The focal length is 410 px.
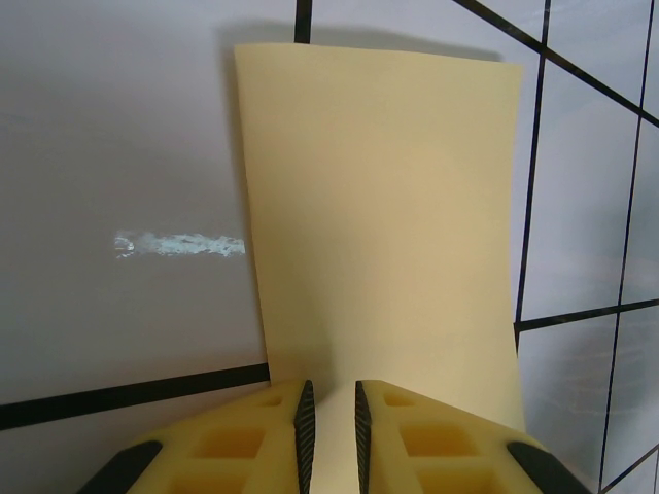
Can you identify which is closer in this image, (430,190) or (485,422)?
(485,422)

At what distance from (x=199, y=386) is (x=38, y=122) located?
0.05 metres

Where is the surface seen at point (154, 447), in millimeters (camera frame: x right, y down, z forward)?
(-26, 30, 61)

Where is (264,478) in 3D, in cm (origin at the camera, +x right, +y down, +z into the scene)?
(-0.8, 3.1, 5.4)

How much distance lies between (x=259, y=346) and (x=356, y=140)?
0.05m

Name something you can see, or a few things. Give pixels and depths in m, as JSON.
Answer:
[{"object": "folded yellow paper sheet", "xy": [381, 206], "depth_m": 0.104}]

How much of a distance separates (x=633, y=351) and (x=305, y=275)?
0.23 meters

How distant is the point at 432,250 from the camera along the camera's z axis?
0.12m

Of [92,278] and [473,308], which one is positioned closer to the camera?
[92,278]

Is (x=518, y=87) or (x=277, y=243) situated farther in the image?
(x=518, y=87)

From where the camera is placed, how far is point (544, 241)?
0.15 metres

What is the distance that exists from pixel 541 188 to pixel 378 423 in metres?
0.12

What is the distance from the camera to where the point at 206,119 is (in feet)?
0.25

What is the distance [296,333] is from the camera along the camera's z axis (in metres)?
0.09

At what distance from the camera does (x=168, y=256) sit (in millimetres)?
74

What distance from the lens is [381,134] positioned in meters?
0.10

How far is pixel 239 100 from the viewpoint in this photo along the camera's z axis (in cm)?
7.9

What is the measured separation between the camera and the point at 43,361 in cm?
6.4
